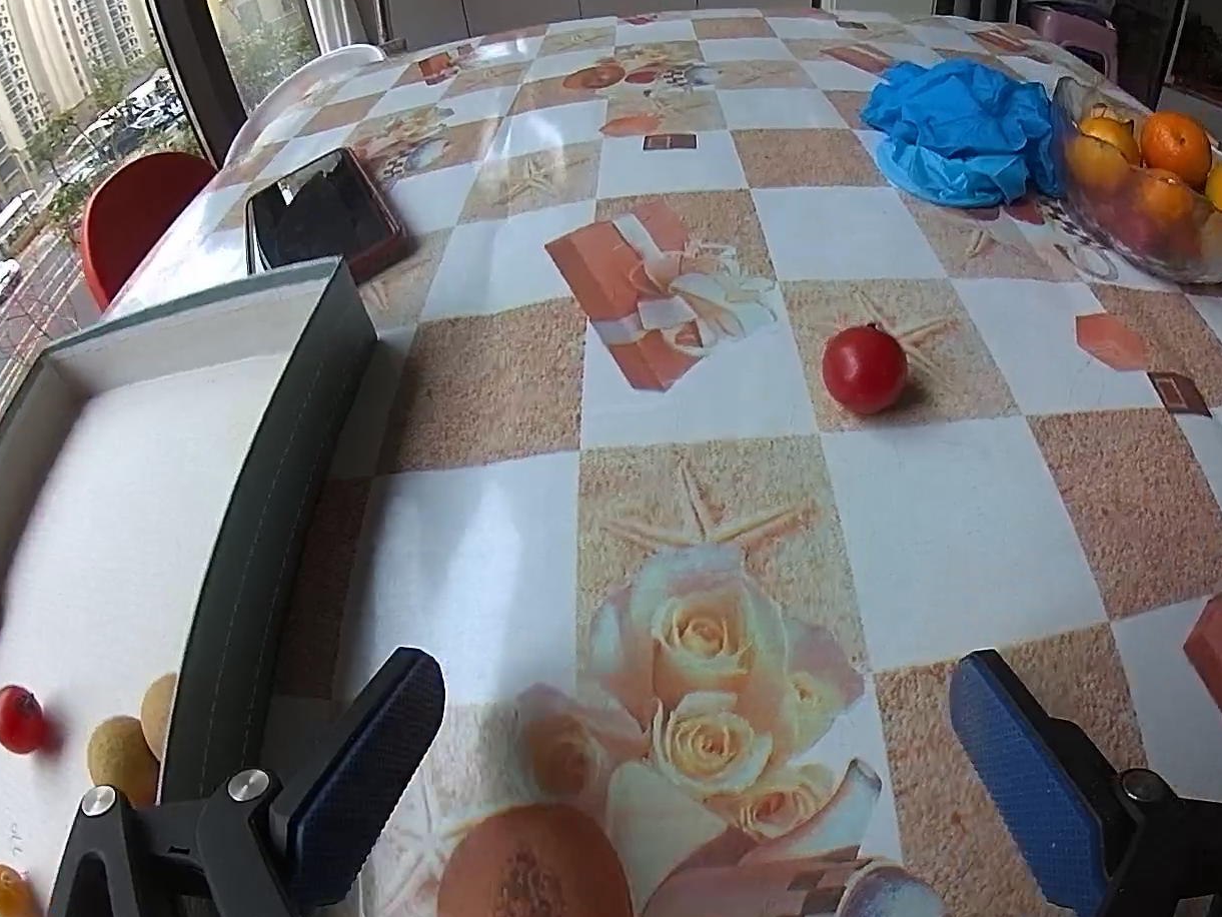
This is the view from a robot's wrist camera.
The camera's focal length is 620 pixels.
1. If the gripper picked up the crumpled blue bag near (956, 128), would it bring it closer to the camera or farther from the camera to place it at the red fruit near (863, 368)?
a. farther
b. closer
b
2. I need the crumpled blue bag near (956, 128) at the dark-walled tray near (290, 433). Do I move it left or right in the picture?
a. right
b. left
b
3. The camera is staying still. Which way should the phone move so it's centred from side to side in the photo?
a. right
b. left
a
4. Select right or left: which side of the dark-walled tray near (290, 433) is the red fruit near (863, 368) on in the image?
a. left
b. right
b
5. If the phone stays put, does the dark-walled tray near (290, 433) need a nudge closer to the camera or farther from the camera to meet it?
a. closer
b. farther
b
6. When the crumpled blue bag near (956, 128) is moved to the dark-walled tray near (290, 433), is the motion up or down in the image?
a. down
b. up
a
7. When the dark-walled tray near (290, 433) is moved to the phone, is the motion up or down in the image?
a. down
b. up
b
8. To land on the crumpled blue bag near (956, 128), should the red fruit near (863, 368) move up or down on screen?
a. down
b. up
b
